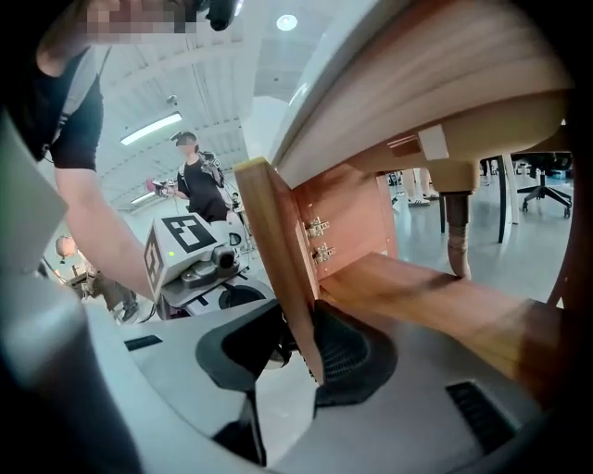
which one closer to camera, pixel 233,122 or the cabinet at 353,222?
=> the cabinet at 353,222
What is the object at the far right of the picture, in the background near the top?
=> It is a black office chair on a wheeled base.
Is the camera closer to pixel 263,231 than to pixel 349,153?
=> yes
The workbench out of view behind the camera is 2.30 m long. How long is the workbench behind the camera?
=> 2.30 m
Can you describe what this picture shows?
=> A wide-angle gripper camera view shows black gripper fingers around the edge of a wooden cabinet door, with a person's arm on the left and other people in a bright room behind.
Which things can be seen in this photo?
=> There is a wooden cabinet with metal hinges, a gripper with black fingers, a box with black-and-white markers, several people, an office chair and ceiling lights.
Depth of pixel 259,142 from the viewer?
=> approx. 2.777 metres
